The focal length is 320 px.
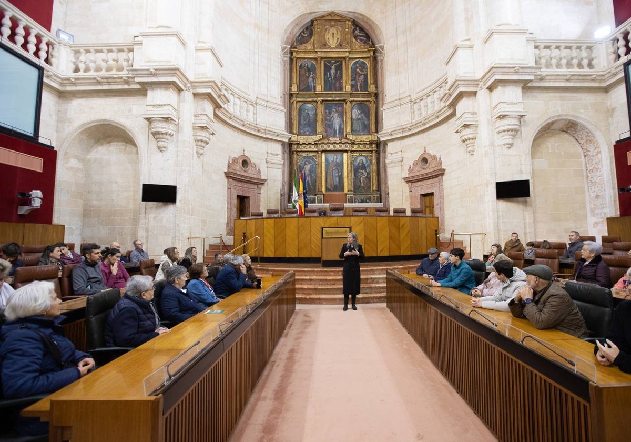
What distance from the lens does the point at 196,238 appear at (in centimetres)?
871

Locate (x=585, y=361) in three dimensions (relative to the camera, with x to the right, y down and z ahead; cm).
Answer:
(131, 68, 154)

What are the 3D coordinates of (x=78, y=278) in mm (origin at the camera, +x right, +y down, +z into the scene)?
(-2990, 719, 3979)

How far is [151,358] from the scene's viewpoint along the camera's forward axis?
71.3 inches

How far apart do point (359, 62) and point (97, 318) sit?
53.7 ft

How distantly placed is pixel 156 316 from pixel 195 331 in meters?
0.85

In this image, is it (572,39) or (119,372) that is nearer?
(119,372)

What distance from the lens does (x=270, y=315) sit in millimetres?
3850

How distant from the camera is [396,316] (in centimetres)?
557

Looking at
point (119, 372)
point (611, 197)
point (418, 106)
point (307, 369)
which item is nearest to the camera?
point (119, 372)

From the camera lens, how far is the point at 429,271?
17.9 feet

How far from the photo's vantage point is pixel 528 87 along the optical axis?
8906 mm

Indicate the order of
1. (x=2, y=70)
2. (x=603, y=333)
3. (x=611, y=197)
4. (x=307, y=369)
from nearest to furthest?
(x=603, y=333)
(x=307, y=369)
(x=2, y=70)
(x=611, y=197)

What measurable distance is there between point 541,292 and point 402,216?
7034 mm

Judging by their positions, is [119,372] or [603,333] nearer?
[119,372]

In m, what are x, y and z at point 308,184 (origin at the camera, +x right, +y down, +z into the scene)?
(-0.32, -1.77, 15.26)

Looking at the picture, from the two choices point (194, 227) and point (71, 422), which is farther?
point (194, 227)

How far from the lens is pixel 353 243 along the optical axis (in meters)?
6.14

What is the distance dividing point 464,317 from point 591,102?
991 centimetres

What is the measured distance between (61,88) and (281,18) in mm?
10275

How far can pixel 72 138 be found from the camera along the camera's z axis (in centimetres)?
864

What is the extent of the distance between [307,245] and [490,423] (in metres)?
6.98

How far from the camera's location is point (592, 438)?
4.64ft
